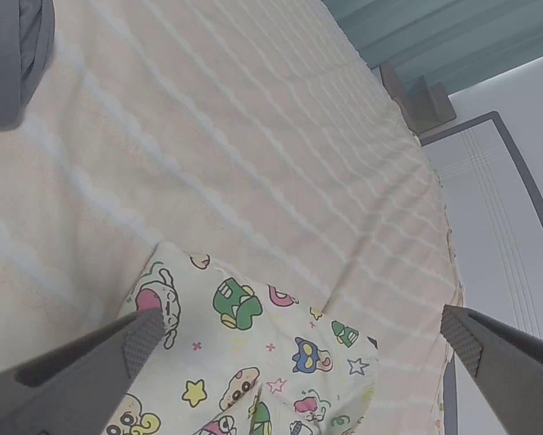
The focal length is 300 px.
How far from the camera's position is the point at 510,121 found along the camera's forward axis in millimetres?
1077

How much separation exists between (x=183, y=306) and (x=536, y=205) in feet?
3.980

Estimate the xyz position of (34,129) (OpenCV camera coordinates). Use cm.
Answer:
(-18.9, -6.1, 19.3)

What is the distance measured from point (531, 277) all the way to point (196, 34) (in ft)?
3.731

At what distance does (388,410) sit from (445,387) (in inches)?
18.54

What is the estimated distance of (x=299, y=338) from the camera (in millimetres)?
314

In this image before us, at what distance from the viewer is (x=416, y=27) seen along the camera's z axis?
1188mm

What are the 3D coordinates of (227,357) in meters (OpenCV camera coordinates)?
(-0.039, 0.120, 0.248)

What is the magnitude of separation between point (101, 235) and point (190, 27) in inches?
12.11

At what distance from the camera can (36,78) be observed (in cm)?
18.7

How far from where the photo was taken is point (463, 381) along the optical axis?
763 millimetres

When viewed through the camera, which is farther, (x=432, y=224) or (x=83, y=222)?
(x=432, y=224)

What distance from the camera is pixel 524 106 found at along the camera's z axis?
105.1 centimetres

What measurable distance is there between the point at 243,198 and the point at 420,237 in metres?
0.533

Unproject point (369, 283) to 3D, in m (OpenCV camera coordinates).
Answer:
(0.180, 0.126, 0.537)

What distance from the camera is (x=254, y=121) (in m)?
0.415

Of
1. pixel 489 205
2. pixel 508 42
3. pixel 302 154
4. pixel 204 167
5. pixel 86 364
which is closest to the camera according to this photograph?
pixel 86 364

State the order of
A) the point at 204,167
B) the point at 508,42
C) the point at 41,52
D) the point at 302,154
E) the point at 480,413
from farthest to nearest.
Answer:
the point at 508,42
the point at 480,413
the point at 302,154
the point at 204,167
the point at 41,52

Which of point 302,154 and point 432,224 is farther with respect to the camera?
point 432,224

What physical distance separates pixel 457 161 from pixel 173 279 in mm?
1350

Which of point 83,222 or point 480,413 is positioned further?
point 480,413

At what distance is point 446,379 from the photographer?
792 millimetres

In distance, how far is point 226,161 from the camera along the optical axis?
353 millimetres
